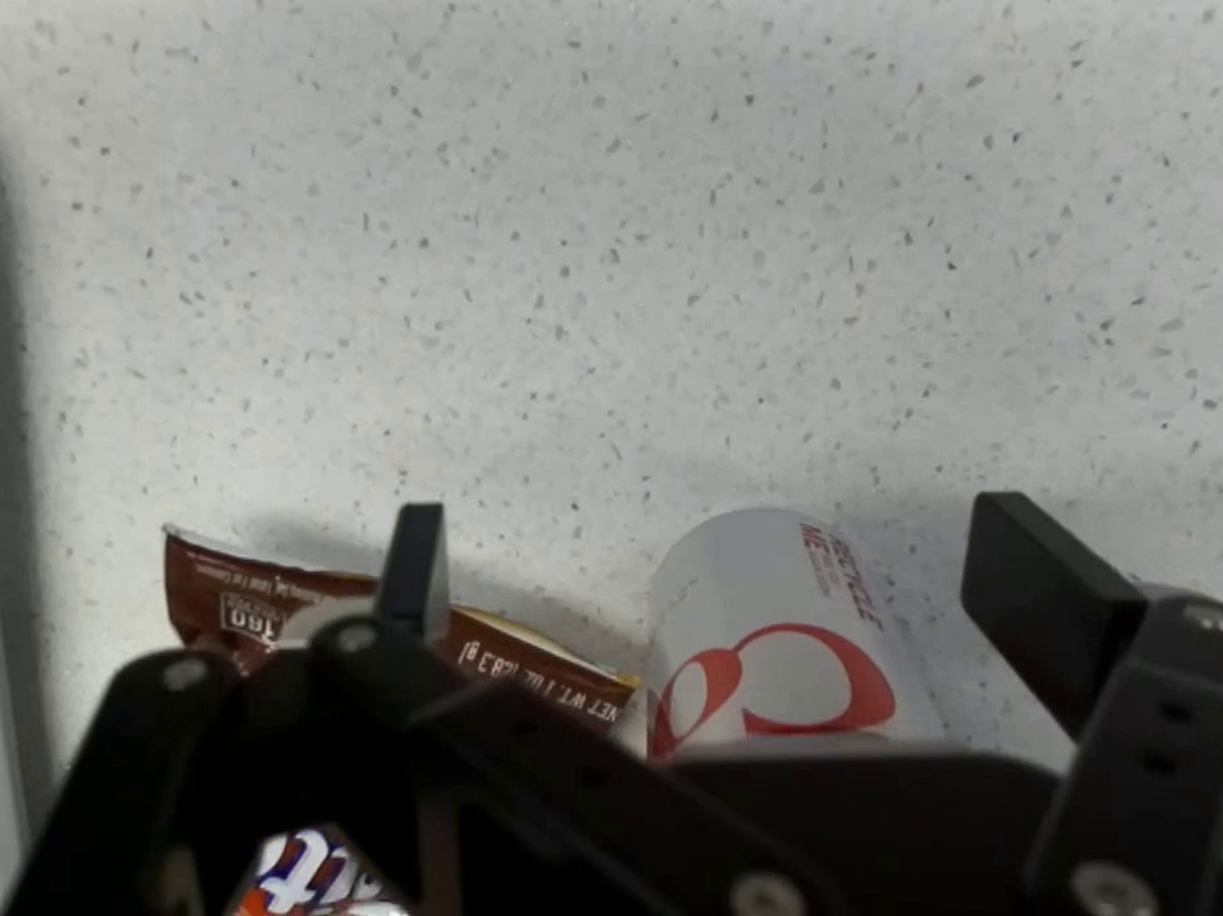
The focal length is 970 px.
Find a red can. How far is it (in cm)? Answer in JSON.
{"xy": [778, 661], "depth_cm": 17.4}
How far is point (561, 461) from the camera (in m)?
0.247
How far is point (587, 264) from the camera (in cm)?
22.9
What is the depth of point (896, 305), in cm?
22.4
